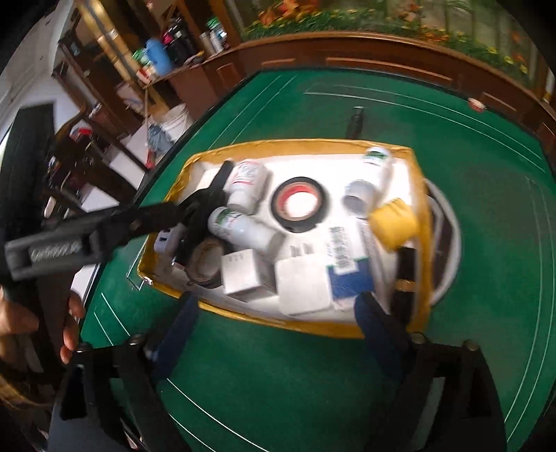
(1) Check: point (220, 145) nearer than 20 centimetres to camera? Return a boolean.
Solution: False
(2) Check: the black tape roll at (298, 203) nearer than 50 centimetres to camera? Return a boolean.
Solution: True
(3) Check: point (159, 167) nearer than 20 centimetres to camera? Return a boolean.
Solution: False
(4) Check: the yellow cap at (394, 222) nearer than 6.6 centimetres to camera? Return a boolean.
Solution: False
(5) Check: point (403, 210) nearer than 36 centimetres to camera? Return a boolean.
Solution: True
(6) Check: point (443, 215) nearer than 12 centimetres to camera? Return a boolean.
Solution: False
